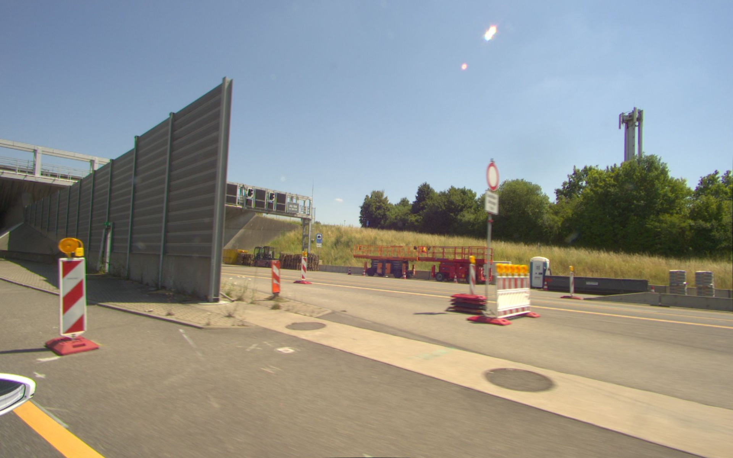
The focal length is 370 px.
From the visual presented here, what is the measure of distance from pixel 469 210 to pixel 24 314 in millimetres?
64336

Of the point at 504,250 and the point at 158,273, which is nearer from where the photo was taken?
the point at 158,273

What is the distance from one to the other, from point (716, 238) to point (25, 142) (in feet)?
202

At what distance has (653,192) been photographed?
4172cm

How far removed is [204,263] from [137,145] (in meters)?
8.47

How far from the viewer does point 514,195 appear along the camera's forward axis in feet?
178

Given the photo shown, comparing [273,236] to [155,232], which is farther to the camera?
[273,236]

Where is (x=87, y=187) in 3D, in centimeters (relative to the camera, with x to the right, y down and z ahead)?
(-1713, -287, 2297)

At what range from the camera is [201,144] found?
1120 cm

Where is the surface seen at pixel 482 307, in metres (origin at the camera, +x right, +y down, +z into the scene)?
(2.97, 1.77, 9.63)

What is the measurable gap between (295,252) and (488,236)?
30581mm

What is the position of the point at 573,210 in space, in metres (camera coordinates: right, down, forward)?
(28.12, -3.33, 50.87)

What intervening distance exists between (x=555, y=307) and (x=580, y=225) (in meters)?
40.6

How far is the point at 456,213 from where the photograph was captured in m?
65.9

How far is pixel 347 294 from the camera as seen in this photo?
1345cm

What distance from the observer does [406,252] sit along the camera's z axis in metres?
36.9

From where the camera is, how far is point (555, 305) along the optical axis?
44.1ft

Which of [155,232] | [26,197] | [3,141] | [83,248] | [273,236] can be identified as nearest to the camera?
[155,232]

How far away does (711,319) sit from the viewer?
1169 cm

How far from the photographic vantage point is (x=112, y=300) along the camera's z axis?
9.18 metres

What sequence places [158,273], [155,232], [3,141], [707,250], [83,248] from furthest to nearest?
1. [707,250]
2. [3,141]
3. [83,248]
4. [155,232]
5. [158,273]

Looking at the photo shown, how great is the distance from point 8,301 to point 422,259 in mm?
28235
